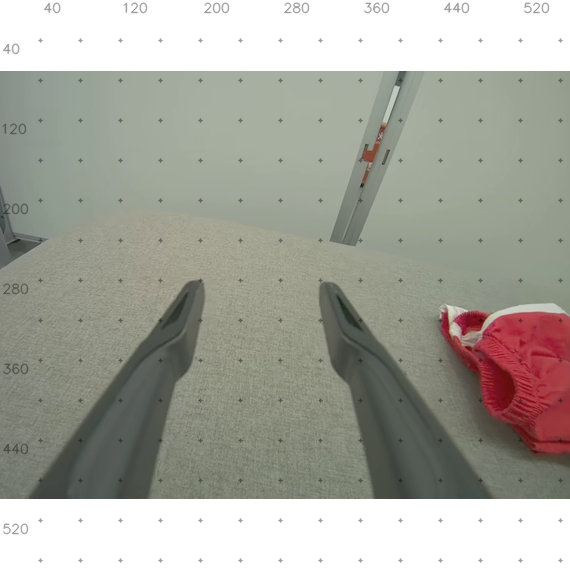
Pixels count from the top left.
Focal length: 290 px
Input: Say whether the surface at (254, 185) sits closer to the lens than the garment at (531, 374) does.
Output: Nope
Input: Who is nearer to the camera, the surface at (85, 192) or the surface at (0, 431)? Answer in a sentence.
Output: The surface at (0, 431) is closer to the camera.
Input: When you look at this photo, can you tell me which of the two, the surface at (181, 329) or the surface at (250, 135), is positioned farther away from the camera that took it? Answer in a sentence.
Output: The surface at (250, 135) is more distant.
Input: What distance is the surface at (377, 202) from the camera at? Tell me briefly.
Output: Approximately 769 millimetres.
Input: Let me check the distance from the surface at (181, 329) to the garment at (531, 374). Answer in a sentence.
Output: It's about 267 millimetres.
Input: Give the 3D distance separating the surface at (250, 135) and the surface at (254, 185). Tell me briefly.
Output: 117 millimetres or so.
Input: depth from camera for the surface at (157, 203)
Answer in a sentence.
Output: Its depth is about 757 millimetres.
